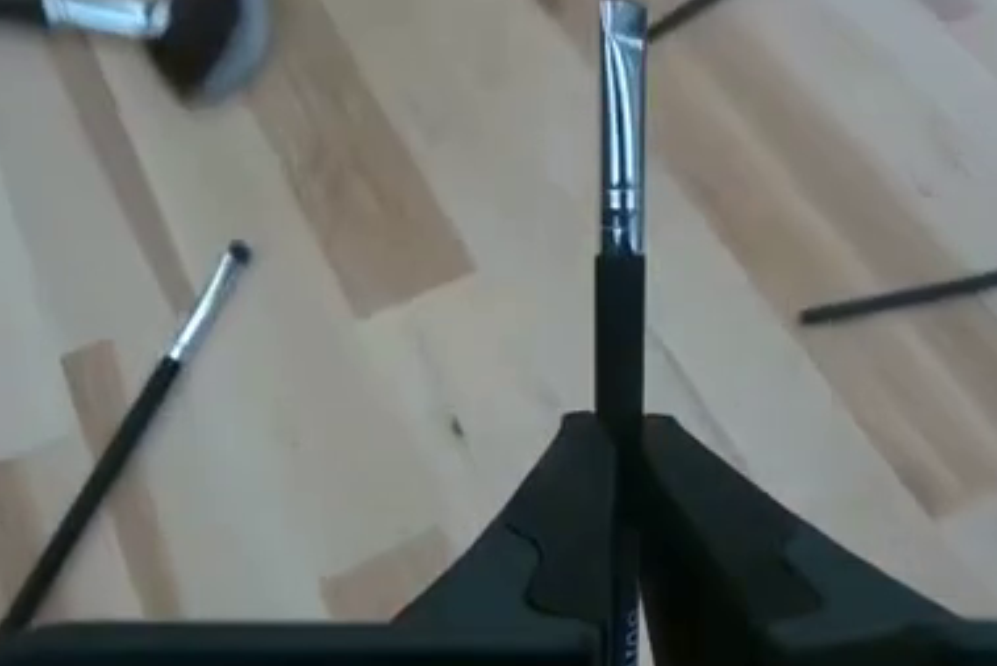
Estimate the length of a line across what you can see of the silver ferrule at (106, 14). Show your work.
Real size ≈ 4.8 cm
Edge pixels: (44, 9), (168, 20)
Size in pixels = √((168 - 44)² + (20 - 9)²) = 124 px
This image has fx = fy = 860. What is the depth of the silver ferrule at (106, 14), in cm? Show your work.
Depth = focal length · real size / size in pixels = 860 · 4.8 / 124 = 33.3 cm
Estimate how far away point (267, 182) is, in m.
0.311
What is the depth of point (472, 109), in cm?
34.3
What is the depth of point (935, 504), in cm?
27.8
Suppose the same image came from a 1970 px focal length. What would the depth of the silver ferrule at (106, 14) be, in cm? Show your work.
Depth = focal length · real size / size in pixels = 1970 · 4.8 / 124 = 76.3 cm
